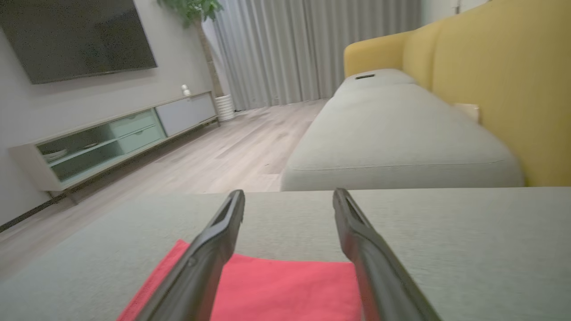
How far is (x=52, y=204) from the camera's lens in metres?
1.67

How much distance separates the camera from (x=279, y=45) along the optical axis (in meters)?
3.38

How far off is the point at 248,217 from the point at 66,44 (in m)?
2.46

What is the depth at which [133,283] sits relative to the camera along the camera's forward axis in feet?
0.89

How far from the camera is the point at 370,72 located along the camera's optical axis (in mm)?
2004

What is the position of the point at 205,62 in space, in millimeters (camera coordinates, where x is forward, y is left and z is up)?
(3364, 1235, 1788)

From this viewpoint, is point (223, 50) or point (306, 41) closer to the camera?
point (306, 41)

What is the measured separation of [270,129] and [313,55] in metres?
1.70

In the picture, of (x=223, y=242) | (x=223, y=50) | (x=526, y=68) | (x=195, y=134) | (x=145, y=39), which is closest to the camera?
(x=223, y=242)

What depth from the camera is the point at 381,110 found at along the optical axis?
32.12 inches

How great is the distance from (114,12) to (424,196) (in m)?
3.02

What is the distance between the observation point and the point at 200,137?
2772 millimetres

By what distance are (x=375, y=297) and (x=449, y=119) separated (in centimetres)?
76.5

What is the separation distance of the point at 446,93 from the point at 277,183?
935 mm

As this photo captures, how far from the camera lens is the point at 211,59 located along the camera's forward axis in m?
3.09

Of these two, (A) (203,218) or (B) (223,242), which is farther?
(A) (203,218)

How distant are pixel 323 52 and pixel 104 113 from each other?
9.408 feet

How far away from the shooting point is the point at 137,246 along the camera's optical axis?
0.34 meters

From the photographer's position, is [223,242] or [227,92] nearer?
[223,242]

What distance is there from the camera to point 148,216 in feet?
1.43

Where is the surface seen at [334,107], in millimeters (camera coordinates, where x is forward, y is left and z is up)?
(1030, -227, 332)

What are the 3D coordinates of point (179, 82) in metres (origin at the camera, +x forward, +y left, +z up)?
(2.888, 1.416, 1.270)

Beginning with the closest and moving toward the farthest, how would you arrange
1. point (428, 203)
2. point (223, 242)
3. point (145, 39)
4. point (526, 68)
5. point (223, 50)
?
1. point (223, 242)
2. point (428, 203)
3. point (526, 68)
4. point (145, 39)
5. point (223, 50)
